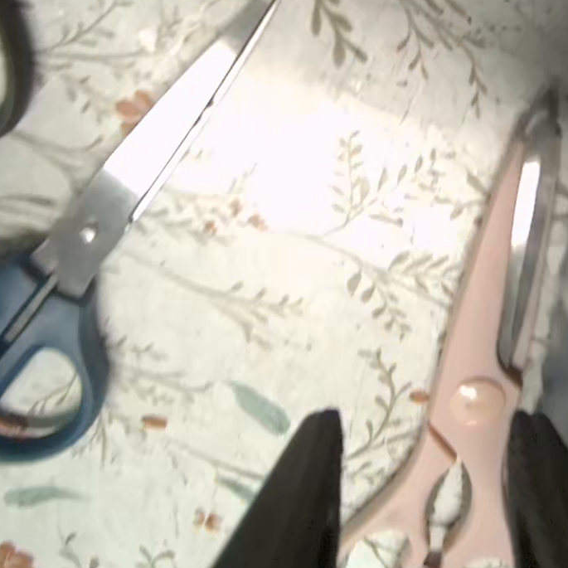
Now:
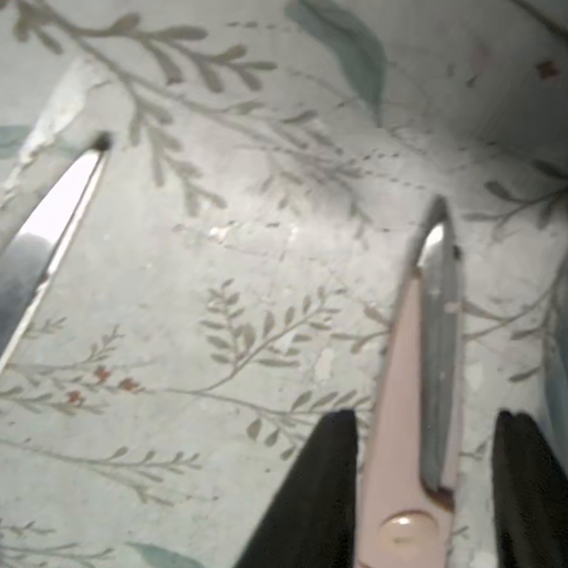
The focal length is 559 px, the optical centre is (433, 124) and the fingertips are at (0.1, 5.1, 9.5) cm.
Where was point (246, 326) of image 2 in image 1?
[363, 179]
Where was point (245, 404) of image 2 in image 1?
[350, 255]
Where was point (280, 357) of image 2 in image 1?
[387, 213]
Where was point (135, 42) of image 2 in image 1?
out of view
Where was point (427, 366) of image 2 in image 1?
[516, 240]
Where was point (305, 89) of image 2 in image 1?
out of view
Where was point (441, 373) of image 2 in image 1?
[528, 250]
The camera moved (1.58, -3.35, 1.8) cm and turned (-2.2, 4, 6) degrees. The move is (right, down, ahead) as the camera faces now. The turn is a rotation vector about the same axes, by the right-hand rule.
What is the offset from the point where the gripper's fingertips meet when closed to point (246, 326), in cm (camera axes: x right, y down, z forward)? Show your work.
Match in image 1: (363, 179)
Lens distortion: small
Without the rotation = (363, 179) rotated by (2.2, -4, -6) degrees = (328, 167)
Shift in y = 167 - 326 = -159 px
Pixels from centre = 167 - 124 = 43 px
Depth = (focal length * move down - pixels from centre * move ahead) / shift = (559 * (-3.35) - 43 * 1.8) / (-159) = (-1872.65 - 77.4) / (-159) = -1950.05 / (-159) = 12.3 cm
Right of the camera ≈ -4.1 cm
Down from the camera ≈ 4.2 cm
Offset = (right, down, depth) - fingertips = (-4.1, 4.2, 12.3) - (0.1, 5.1, 9.5) = (-4.2, -0.9, 2.8) cm
If I closed now, would that point be between the fingertips? no
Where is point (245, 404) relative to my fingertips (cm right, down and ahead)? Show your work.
Match in image 1: (350, 255)
Lens distortion: small
Without the rotation = (350, 255) rotated by (2.2, -4, -6) degrees = (324, 244)
Shift in y = 244 - 404 = -160 px
Pixels from centre = 244 - 124 = 120 px
Depth = (focal length * move down - pixels from centre * move ahead) / shift = (559 * (-3.35) - 120 * 1.8) / (-160) = (-1872.65 - 216) / (-160) = -2088.65 / (-160) = 13.1 cm
Right of the camera ≈ -4.4 cm
Down from the camera ≈ 6.1 cm
Offset = (right, down, depth) - fingertips = (-4.4, 6.1, 13.1) - (0.1, 5.1, 9.5) = (-4.5, 1.0, 3.6) cm
If I closed now, would that point be between the fingertips? no
